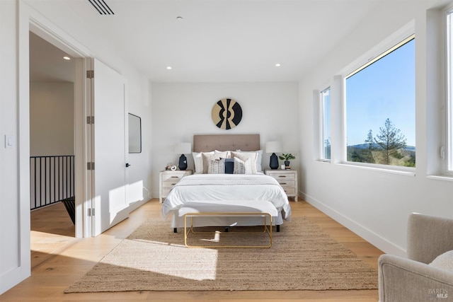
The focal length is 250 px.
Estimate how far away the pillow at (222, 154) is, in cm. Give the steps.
Edges: (214, 154), (231, 155)
Actual size ≈ 36.9 cm
Apparent size = √((231 − 214)² + (155 − 154)²) = 17 px
Depth = focal length × actual size ÷ apparent size = 250 × 36.9 ÷ 17 = 542.6 cm
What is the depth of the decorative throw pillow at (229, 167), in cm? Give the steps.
Edges: (229, 158), (229, 174)
Actual size ≈ 30.9 cm
Apparent size = 174 − 158 = 16 px
Depth = focal length × actual size ÷ apparent size = 250 × 30.9 ÷ 16 = 482.8 cm
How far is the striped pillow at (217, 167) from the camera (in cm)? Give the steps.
Edges: (208, 166), (224, 166)
Actual size ≈ 31.7 cm
Apparent size = 224 − 208 = 16 px
Depth = focal length × actual size ÷ apparent size = 250 × 31.7 ÷ 16 = 495.3 cm
